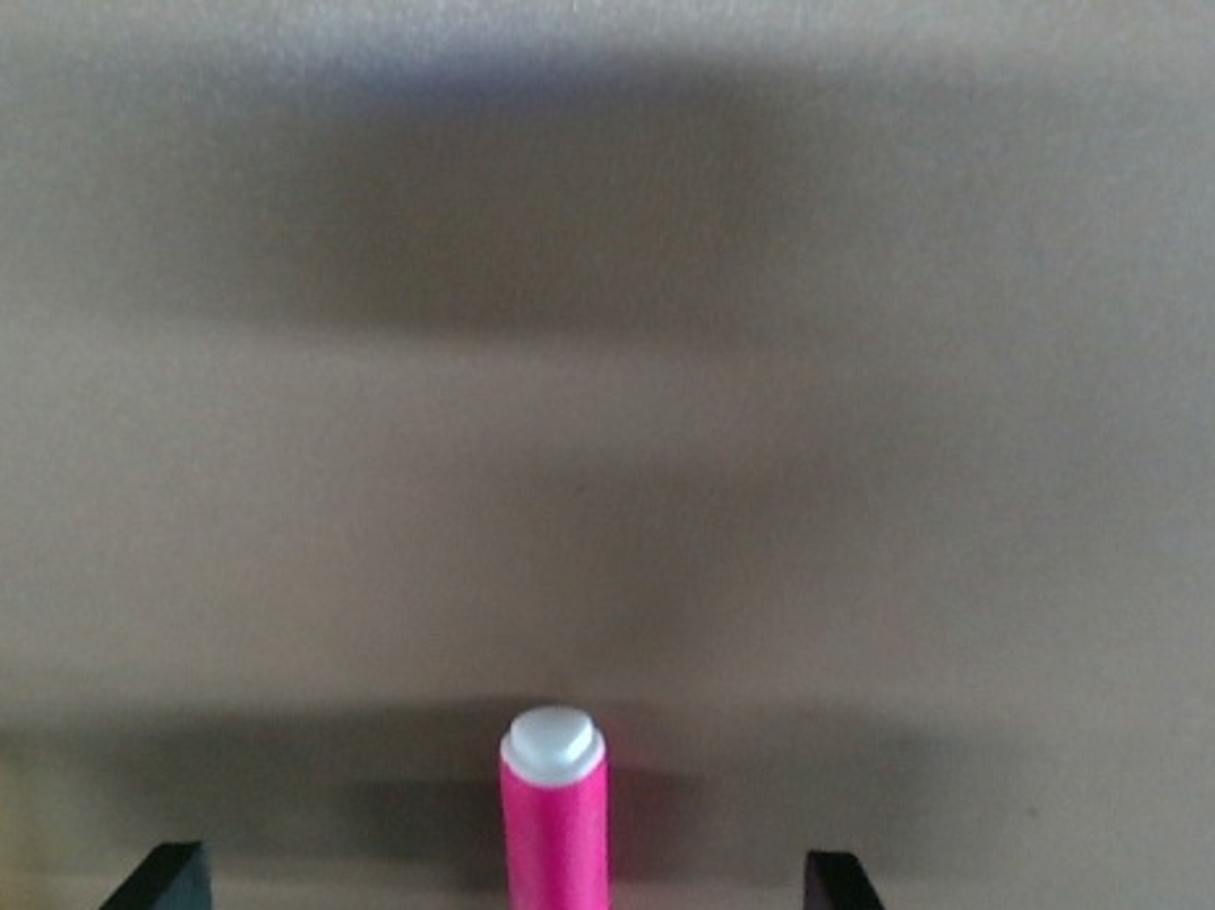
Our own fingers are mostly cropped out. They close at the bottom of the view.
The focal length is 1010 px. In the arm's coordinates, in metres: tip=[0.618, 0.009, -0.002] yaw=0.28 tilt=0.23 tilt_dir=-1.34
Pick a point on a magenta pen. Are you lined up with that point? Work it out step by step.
Magenta pen: pixel (556, 747)
Spot straight below the gripper: (516, 871)
Error right in the picture ≈ 0.007 m
Error up in the picture ≈ 0.028 m
Picture right, in the arm's axes = (cos(yaw), sin(yaw)) = (cos(0.28), sin(0.28)) = (0.961, 0.276)
Picture up, in the arm's axes = (-sin(yaw), cos(yaw)) = (-0.276, 0.961)
Move = error right × picture right + error up × picture up = 0.007 × (0.961, 0.276) + 0.028 × (-0.276, 0.961) = (-0.001, 0.029) m
New position = tip + move = (0.618, 0.009) + (-0.001, 0.029) = (0.617, 0.038) m
Length of the move = √((-0.001)² + 0.029²) = 0.029 m
Lined up (within 0.02 m)? 0.029 ≥ 0.02, so no
